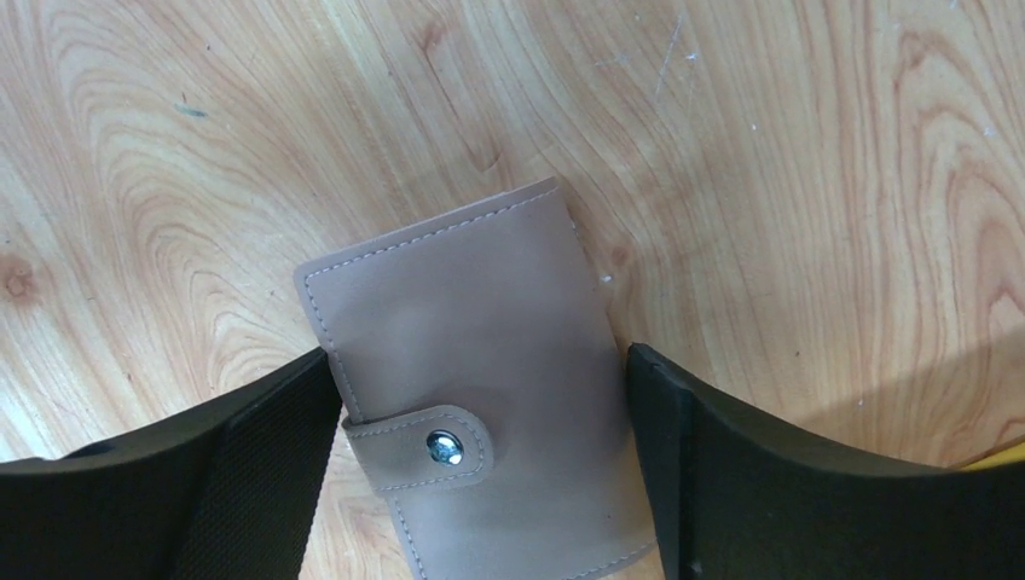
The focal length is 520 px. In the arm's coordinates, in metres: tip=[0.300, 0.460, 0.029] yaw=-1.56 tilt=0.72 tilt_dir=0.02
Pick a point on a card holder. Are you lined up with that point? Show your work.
Card holder: pixel (473, 349)
Spot straight below the gripper: (486, 355)
Offset right in the picture: about -0.002 m
Offset up in the picture: about 0.007 m
Picture right, in the arm's axes = (cos(yaw), sin(yaw)) = (cos(-1.56), sin(-1.56)) = (0.011, -1.000)
Picture up, in the arm's axes = (-sin(yaw), cos(yaw)) = (1.000, 0.011)
Move = offset right * picture right + offset up * picture up = -0.002 * (0.011, -1.000) + 0.007 * (1.000, 0.011) = (0.007, 0.002) m
New position = tip + move = (0.300, 0.460) + (0.007, 0.002) = (0.307, 0.462) m
Length of the move = sqrt(0.007^2 + 0.002^2) = 0.007 m
Lined up (within 0.02 m)? 0.007 < 0.02, so yes
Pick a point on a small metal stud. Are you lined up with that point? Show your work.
Small metal stud: pixel (444, 447)
Spot straight below the gripper: (486, 355)
Offset right in the picture: about -0.009 m
Offset up in the picture: about -0.018 m
Picture right, in the arm's axes = (cos(yaw), sin(yaw)) = (cos(-1.56), sin(-1.56)) = (0.011, -1.000)
Picture up, in the arm's axes = (-sin(yaw), cos(yaw)) = (1.000, 0.011)
Move = offset right * picture right + offset up * picture up = -0.009 * (0.011, -1.000) + (-0.018) * (1.000, 0.011) = (-0.018, 0.009) m
New position = tip + move = (0.300, 0.460) + (-0.018, 0.009) = (0.282, 0.469) m
Length of the move = sqrt((-0.018)^2 + 0.009^2) = 0.02012 m
Lined up (within 0.02 m)? 0.02012 >= 0.02, so no
